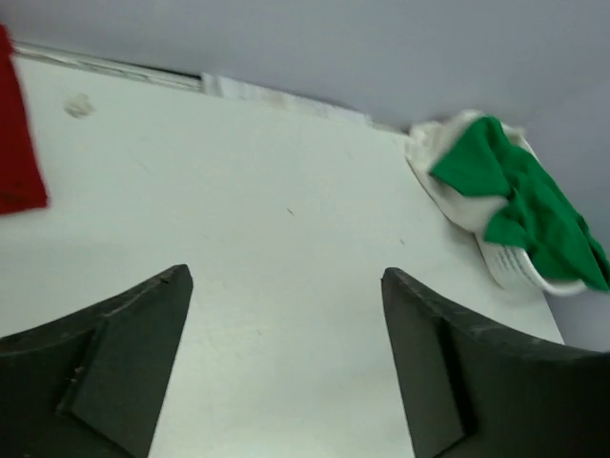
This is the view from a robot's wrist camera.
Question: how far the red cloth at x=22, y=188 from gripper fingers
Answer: 304 mm.

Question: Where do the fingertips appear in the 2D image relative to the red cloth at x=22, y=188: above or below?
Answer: Below.

